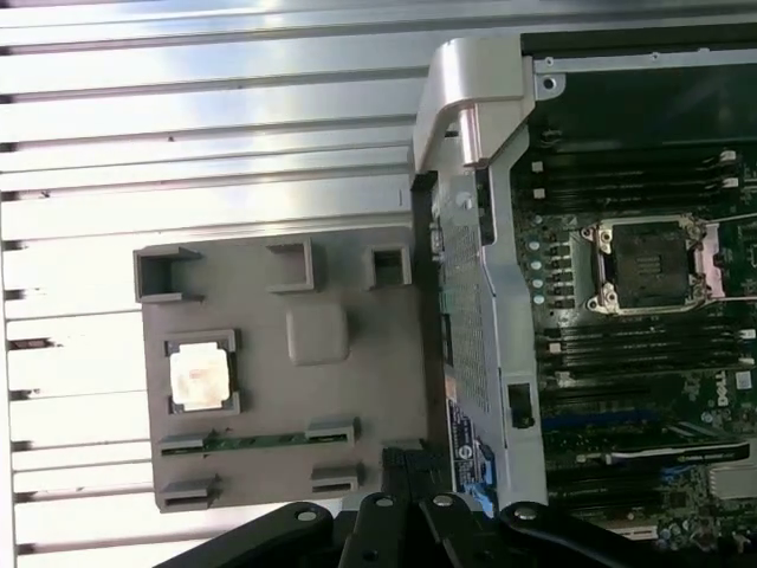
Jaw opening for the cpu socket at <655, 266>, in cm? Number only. 9.1
